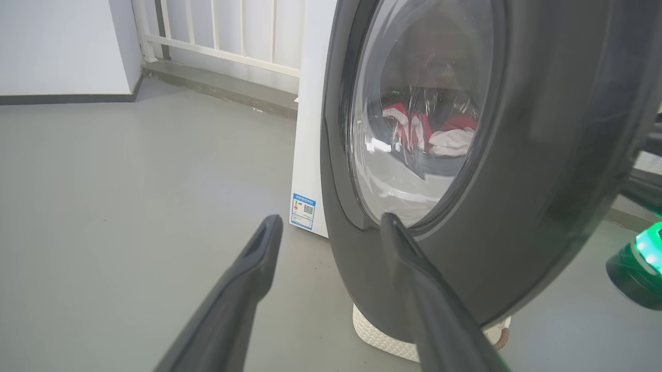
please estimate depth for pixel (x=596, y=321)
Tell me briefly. Its depth is about 61.3 centimetres.
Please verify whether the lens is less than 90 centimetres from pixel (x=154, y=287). Yes.
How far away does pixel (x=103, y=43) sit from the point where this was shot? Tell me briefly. That's 103.8 centimetres.
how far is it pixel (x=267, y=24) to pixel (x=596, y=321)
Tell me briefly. They're about 152.7 centimetres apart.
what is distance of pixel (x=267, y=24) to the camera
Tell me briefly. That's 110.9 centimetres.
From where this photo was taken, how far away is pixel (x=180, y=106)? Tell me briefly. 127.1 centimetres.
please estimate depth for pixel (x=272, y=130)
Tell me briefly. Looks like 119.5 centimetres.
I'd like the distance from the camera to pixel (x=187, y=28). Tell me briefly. Approximately 121.8 centimetres.
